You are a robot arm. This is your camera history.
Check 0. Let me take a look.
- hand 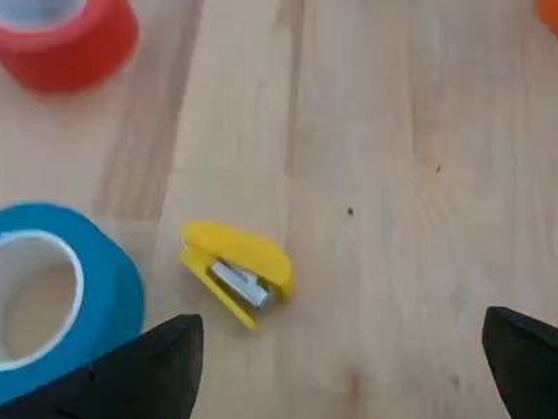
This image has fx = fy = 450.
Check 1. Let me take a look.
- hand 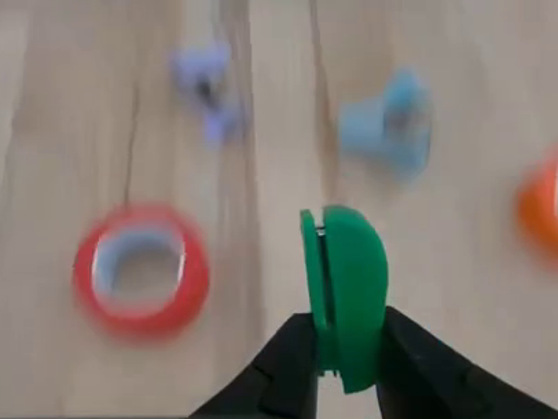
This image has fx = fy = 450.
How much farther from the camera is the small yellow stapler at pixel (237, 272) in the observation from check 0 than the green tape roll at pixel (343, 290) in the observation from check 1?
51 mm.
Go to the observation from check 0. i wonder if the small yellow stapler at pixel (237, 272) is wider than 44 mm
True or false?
False.
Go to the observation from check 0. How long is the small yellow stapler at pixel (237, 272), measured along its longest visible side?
36 mm.
